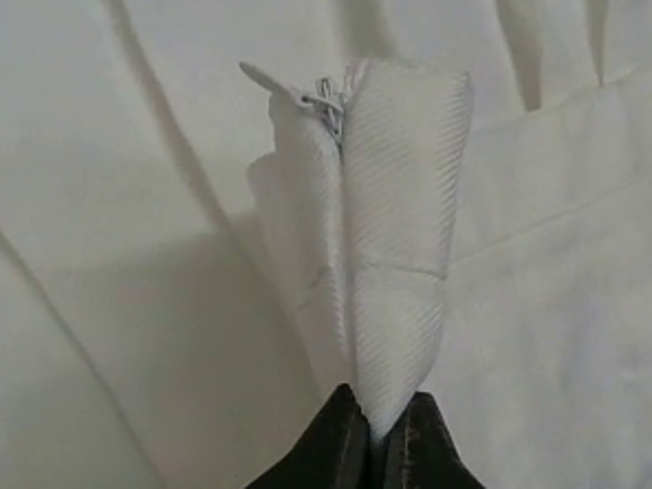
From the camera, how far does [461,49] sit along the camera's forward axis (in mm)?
281

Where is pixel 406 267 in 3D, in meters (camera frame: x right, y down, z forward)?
(0.012, 0.003, 0.129)

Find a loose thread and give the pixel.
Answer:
(307, 98)

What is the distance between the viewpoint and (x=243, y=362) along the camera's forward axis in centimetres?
23.3

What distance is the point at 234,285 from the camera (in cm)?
23.4

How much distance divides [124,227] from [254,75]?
0.172 ft

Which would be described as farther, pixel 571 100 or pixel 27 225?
pixel 571 100

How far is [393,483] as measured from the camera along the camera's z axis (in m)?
0.10

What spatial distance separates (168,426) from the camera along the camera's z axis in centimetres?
22.1

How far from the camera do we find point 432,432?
4.58 inches

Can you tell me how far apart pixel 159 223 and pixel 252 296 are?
0.03m

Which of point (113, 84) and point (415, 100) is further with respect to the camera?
point (113, 84)

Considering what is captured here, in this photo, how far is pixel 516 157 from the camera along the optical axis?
279mm

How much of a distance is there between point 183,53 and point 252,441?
0.10 meters

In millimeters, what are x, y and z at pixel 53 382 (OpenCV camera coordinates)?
(-64, 33, 210)

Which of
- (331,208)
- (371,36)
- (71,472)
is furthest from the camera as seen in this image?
(371,36)

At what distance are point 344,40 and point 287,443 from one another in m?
0.12

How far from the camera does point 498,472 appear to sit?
0.24 m
